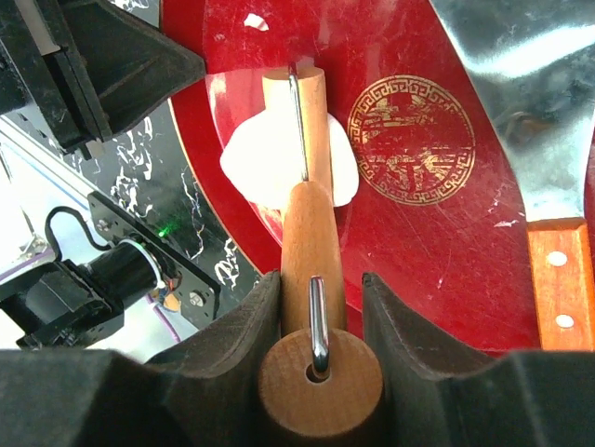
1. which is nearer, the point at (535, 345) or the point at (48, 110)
The point at (48, 110).
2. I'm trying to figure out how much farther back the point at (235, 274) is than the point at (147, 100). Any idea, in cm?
Approx. 15.4 centimeters.
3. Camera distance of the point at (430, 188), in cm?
Approx. 20.8 centimeters.
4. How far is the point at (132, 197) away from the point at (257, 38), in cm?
Approx. 26.1 centimeters.
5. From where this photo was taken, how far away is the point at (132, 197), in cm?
Approx. 42.9 centimeters.
